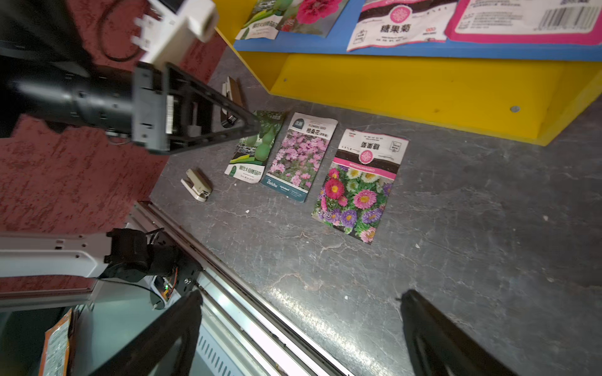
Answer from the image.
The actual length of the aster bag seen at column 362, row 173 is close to 171 mm.
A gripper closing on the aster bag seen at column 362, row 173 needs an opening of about 111 mm.
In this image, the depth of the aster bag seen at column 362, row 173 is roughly 367 mm.
